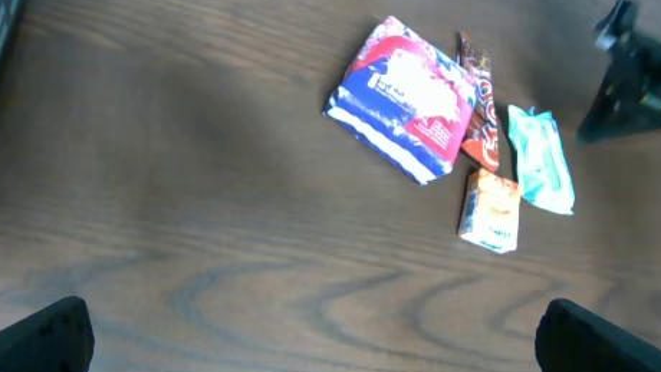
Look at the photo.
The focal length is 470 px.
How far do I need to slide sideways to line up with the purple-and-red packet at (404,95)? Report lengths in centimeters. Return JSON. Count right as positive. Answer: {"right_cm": 9.1}
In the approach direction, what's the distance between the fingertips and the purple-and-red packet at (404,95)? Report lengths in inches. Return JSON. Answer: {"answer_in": 14.7}
